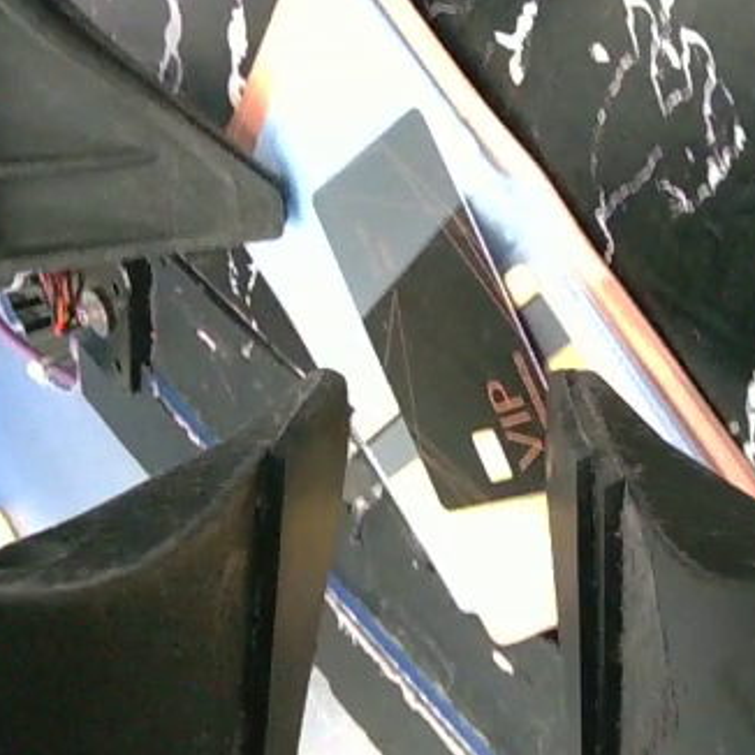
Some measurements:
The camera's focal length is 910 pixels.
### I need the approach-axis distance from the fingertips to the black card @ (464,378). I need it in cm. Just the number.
3.2

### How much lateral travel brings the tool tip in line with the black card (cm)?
right: 0.2

